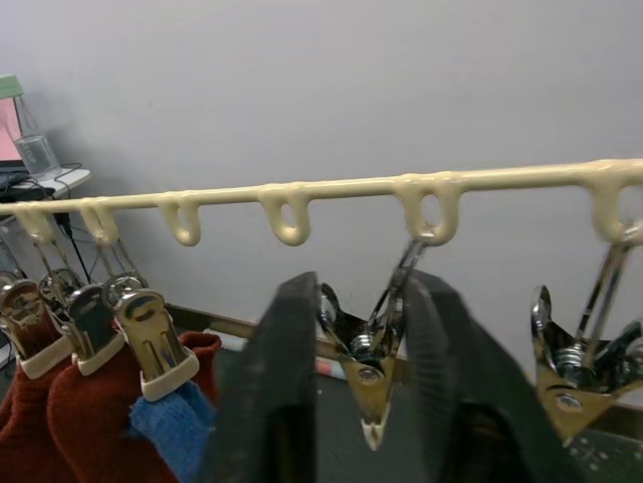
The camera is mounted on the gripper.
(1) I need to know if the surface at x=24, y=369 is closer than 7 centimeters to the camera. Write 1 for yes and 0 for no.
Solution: 0
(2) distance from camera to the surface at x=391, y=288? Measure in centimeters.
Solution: Around 10.6 centimeters.
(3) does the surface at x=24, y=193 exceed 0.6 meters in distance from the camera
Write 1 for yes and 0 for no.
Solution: 1
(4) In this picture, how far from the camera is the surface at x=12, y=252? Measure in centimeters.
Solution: 97.2 centimeters from the camera.
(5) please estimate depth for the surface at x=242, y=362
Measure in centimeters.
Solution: It's 7.2 centimeters away.
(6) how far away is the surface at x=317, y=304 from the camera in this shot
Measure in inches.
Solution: Around 3.5 inches.
